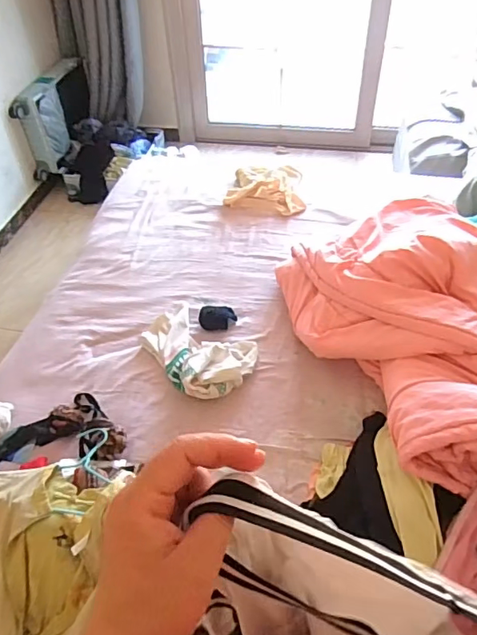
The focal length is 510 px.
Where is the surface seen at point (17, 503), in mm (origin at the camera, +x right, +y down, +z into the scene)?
(-379, 318, 868)

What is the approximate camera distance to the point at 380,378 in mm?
1102

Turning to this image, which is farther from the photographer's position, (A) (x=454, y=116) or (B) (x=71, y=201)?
(B) (x=71, y=201)

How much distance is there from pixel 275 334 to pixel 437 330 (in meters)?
0.379

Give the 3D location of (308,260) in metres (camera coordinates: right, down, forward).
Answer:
(0.173, -0.141, 1.254)

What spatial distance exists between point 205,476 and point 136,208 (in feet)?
4.592

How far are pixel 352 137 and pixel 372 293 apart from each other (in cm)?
179.6

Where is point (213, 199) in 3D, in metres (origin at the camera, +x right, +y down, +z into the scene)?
(-0.082, -0.382, 1.647)

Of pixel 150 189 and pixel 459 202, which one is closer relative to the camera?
pixel 459 202

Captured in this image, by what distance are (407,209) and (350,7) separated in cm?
143.7

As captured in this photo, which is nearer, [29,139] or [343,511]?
[343,511]

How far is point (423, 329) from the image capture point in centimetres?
102.5

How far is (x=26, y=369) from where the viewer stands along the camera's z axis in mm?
1194

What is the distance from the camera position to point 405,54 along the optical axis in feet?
7.613

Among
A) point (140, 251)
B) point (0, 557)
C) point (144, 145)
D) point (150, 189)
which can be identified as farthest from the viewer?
point (144, 145)

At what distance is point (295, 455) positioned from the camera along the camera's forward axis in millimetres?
1041

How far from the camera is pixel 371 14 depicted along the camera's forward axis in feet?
7.296

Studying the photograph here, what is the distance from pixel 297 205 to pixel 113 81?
1.364 m

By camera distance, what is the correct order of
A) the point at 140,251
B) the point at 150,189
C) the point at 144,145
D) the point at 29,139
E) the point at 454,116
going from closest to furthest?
the point at 140,251
the point at 150,189
the point at 454,116
the point at 29,139
the point at 144,145

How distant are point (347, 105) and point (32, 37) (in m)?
1.473

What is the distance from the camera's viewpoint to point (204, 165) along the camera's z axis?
1806 mm

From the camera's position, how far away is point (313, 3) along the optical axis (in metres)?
2.261

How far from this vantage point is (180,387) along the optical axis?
1135mm
